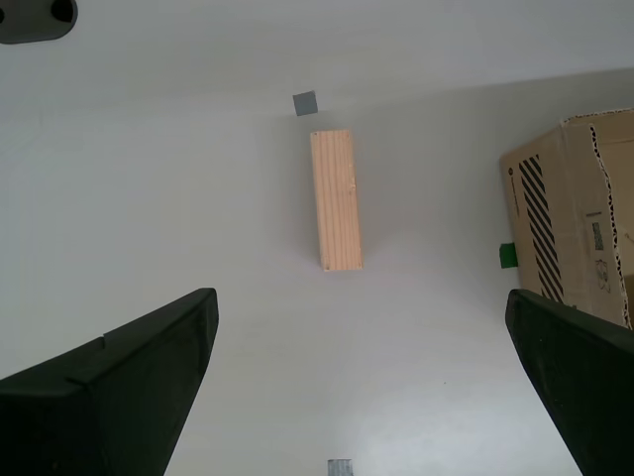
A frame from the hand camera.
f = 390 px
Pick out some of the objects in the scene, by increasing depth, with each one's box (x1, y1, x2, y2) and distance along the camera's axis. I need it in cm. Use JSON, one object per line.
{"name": "brown cardboard box", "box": [501, 110, 634, 328], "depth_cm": 29.3}
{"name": "wooden block", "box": [311, 130, 364, 271], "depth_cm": 34.4}
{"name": "green tape piece", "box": [499, 243, 518, 269], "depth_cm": 40.4}
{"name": "gray tape piece", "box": [293, 91, 318, 116], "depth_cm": 40.7}

